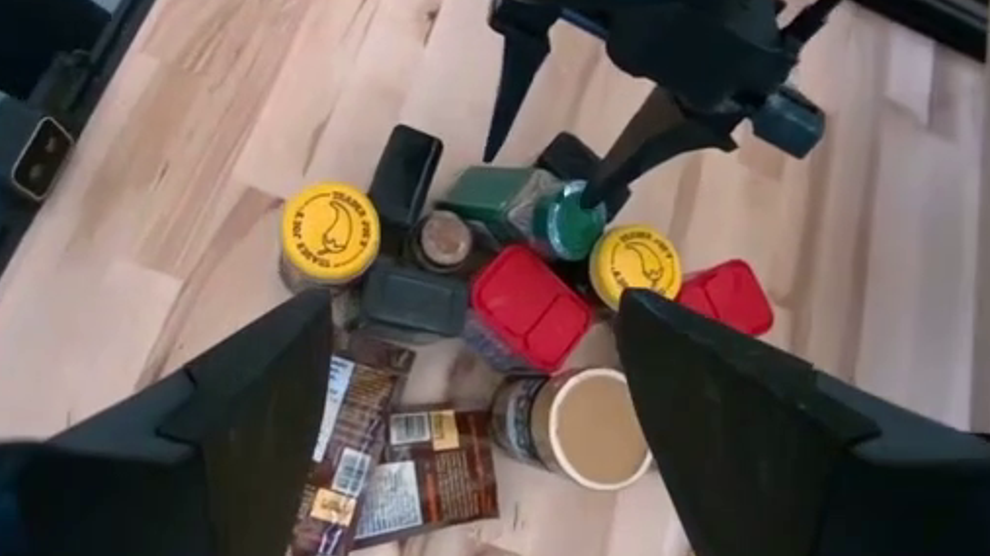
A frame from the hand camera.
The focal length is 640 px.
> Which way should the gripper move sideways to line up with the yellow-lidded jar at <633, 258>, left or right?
Right.
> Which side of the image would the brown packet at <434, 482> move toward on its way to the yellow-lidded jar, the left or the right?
Right.
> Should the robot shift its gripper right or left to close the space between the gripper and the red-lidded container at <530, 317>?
Right.
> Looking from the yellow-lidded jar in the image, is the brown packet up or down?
Down.
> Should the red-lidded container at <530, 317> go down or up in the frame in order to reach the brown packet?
Down.
